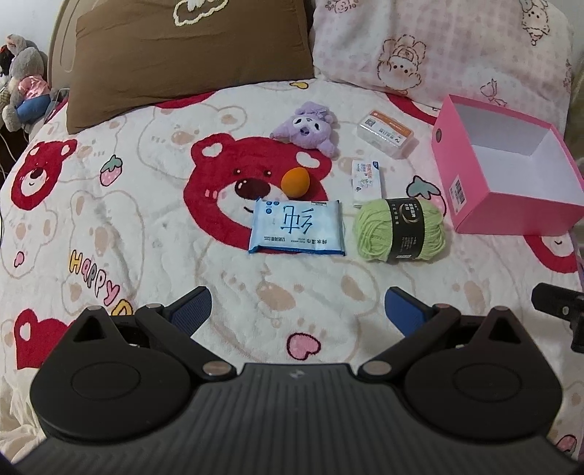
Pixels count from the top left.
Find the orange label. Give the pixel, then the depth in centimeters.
x=387, y=134, 42.0 cm

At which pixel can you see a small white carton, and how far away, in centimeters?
x=366, y=180, 39.4 cm

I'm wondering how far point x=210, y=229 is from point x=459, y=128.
39.2 cm

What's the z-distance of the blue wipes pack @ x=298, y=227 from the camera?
35.7 cm

